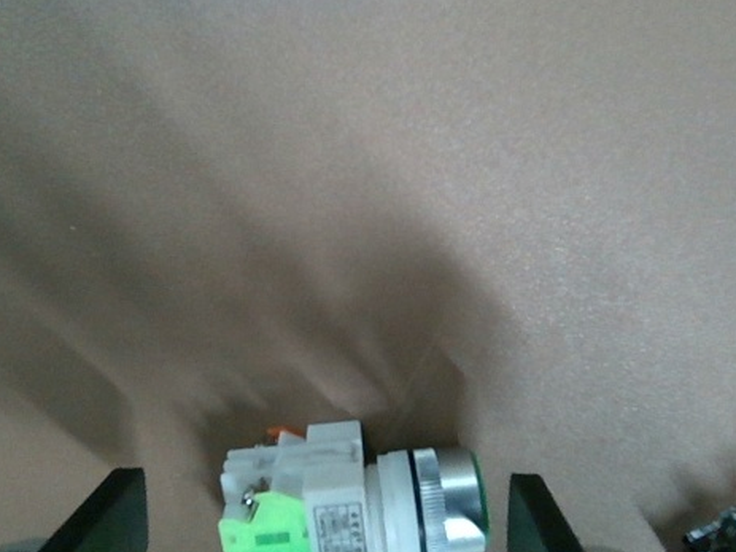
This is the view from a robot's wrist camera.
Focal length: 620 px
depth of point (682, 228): 6 in
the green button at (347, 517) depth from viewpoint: 5 in
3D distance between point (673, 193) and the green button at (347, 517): 4 in
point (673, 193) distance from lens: 6 in
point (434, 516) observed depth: 6 in
